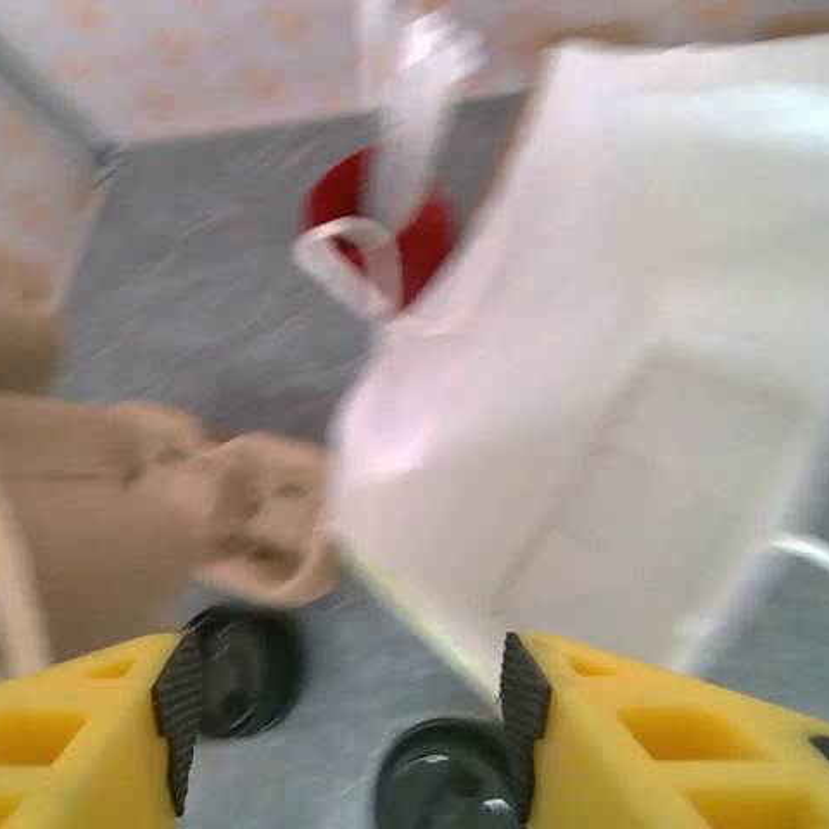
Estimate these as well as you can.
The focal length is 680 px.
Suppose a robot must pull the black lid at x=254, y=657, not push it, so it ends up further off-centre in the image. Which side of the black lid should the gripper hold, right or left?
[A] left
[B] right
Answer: [A]
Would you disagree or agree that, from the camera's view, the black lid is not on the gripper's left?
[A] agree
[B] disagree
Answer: [B]
